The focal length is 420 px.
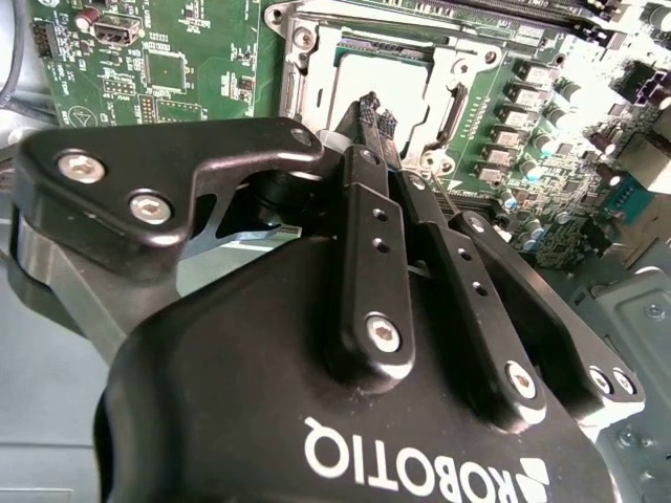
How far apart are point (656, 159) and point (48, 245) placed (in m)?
0.23

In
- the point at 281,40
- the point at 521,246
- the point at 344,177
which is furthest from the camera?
the point at 521,246

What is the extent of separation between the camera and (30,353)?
0.561 feet

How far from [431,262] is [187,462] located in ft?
0.20

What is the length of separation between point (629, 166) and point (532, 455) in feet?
0.63

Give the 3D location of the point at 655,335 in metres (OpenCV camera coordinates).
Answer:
(0.146, 0.039, 0.188)

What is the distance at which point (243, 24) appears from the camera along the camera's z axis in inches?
6.20

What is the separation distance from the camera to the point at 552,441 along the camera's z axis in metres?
0.07

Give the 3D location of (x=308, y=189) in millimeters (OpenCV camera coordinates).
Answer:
(-6, -15, 102)

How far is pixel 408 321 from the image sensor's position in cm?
6.4

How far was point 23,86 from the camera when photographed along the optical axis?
180 mm

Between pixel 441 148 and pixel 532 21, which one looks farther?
pixel 441 148

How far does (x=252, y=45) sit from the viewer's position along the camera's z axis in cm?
16.3

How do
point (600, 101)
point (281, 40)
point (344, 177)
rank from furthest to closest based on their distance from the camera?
point (600, 101) → point (281, 40) → point (344, 177)

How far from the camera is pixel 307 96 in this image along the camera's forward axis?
0.17 m

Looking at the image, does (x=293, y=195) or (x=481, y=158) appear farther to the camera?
(x=481, y=158)

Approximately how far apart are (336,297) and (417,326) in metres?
0.02

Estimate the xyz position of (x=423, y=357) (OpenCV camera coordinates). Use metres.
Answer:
(0.014, 0.018, 0.069)

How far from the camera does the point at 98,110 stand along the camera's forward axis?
178 mm

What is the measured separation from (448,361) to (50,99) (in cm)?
20.6

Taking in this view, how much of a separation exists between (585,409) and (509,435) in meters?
0.02

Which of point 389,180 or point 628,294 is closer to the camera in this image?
point 389,180

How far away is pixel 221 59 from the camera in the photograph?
0.544ft
